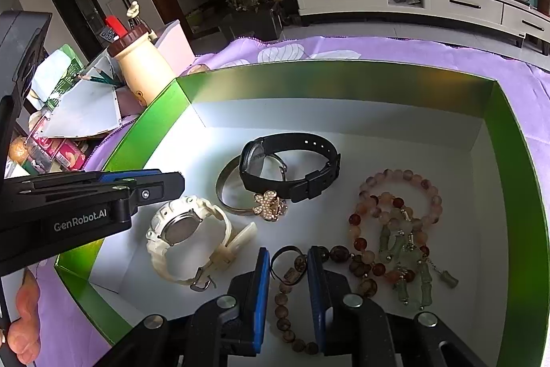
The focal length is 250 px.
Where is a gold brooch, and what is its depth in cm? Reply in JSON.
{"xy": [270, 207], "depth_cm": 16.5}
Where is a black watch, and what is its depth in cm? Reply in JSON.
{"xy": [255, 152], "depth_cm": 17.8}
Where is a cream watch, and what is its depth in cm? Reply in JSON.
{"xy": [177, 219], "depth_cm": 15.6}
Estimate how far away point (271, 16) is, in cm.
126.5
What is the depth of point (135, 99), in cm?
30.8
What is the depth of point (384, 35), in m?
1.174
